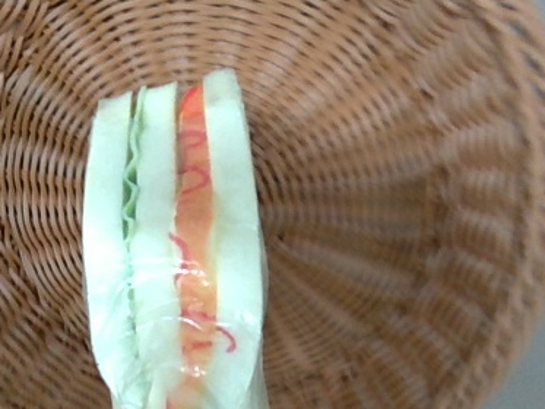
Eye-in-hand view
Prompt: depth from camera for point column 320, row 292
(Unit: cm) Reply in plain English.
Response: Along the camera's viewing axis, point column 320, row 292 is 28.3cm out.

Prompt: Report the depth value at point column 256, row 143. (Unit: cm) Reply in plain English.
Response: The camera is separated from point column 256, row 143 by 26.8cm.

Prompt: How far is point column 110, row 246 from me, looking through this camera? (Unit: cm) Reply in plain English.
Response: Point column 110, row 246 sits 16.4cm from the camera.

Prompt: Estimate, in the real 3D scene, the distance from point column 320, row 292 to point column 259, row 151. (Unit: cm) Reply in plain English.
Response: The distance separating point column 320, row 292 and point column 259, row 151 is roughly 7.7cm.

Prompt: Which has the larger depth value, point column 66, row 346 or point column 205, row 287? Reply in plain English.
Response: Between point column 66, row 346 and point column 205, row 287, the object deeper in the scene is point column 66, row 346.

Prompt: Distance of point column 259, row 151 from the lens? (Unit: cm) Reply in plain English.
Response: The estimated depth of point column 259, row 151 from the camera is 26.9cm.

